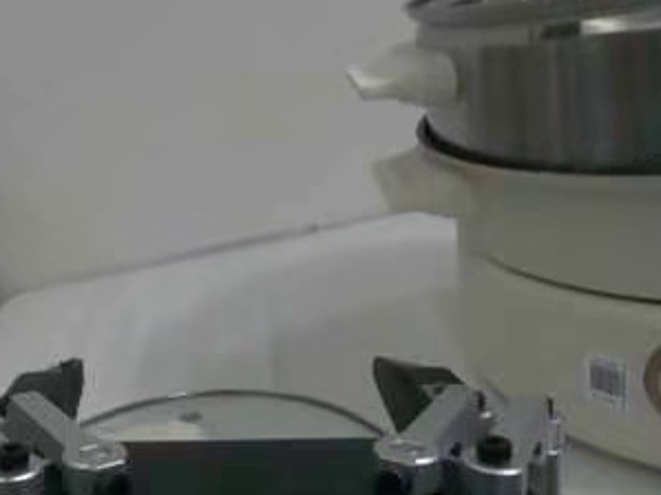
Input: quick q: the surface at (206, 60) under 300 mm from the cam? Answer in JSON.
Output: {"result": false}
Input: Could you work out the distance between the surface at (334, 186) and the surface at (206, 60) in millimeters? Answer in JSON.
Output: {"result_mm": 178}
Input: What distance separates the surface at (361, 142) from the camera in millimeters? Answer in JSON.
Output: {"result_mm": 726}
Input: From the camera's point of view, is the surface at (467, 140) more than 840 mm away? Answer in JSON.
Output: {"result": false}
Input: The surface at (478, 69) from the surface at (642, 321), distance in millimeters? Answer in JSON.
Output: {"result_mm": 125}
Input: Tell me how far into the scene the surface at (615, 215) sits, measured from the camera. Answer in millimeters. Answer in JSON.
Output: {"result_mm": 313}
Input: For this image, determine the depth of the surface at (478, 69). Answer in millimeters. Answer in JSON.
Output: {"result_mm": 337}
